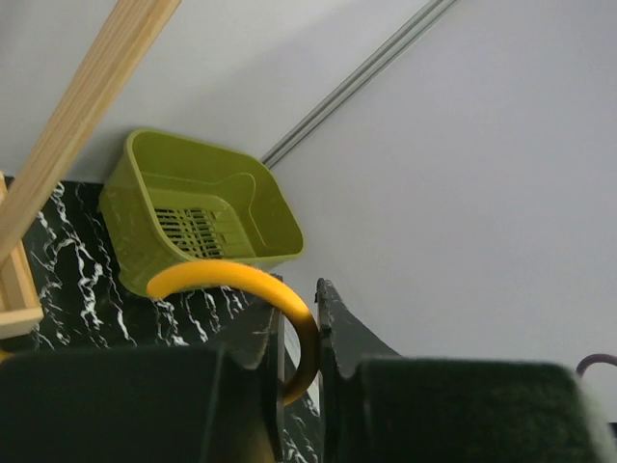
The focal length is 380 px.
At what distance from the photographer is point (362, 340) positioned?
0.275ft

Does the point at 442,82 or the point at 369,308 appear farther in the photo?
the point at 369,308

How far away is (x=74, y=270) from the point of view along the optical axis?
0.60m

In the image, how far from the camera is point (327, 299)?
113mm

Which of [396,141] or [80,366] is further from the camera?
[396,141]

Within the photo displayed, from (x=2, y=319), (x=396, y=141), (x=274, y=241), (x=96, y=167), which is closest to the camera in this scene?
(x=2, y=319)

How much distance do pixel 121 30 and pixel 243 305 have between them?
62.5 centimetres

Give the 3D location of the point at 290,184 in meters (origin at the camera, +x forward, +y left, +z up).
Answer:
(0.963, 0.049, 0.129)

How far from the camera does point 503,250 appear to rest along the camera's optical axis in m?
0.72

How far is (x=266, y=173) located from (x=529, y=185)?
0.56m

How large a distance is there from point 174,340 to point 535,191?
0.71m

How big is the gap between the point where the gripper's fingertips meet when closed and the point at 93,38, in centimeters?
50.5

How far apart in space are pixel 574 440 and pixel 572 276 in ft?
2.55

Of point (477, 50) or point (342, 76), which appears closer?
point (477, 50)

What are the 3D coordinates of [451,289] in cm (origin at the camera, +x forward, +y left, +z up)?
(76.9, -29.1, -11.2)

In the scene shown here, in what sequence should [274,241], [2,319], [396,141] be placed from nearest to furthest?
[2,319]
[396,141]
[274,241]

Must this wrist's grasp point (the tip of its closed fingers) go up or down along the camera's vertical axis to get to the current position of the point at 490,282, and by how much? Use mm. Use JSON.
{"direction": "down", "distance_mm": 73}

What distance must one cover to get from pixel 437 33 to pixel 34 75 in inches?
28.04

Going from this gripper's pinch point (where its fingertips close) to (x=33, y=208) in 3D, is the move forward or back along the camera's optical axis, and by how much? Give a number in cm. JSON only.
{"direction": "forward", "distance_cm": 28.8}

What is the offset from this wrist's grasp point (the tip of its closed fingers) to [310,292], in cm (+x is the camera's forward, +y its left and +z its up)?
(79.4, -0.4, -12.5)

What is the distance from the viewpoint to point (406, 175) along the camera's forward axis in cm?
80.9

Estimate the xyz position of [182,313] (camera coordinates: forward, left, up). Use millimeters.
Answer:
(714, 242, -148)

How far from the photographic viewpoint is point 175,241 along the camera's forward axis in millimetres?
773

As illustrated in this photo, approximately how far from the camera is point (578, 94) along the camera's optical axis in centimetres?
64.8

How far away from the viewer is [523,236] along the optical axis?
69.9 centimetres

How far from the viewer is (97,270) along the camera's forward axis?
2.072ft

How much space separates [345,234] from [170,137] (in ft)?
1.42
